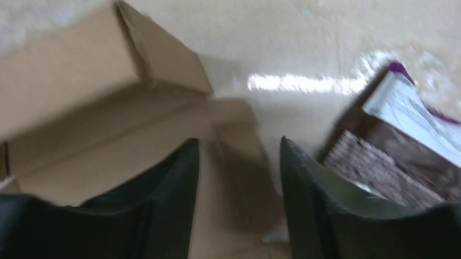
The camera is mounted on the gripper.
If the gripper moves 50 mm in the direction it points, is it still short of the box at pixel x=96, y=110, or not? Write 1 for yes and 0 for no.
0
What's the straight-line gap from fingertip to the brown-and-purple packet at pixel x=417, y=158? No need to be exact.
roughly 3 in
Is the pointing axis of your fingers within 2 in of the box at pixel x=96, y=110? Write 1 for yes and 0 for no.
0
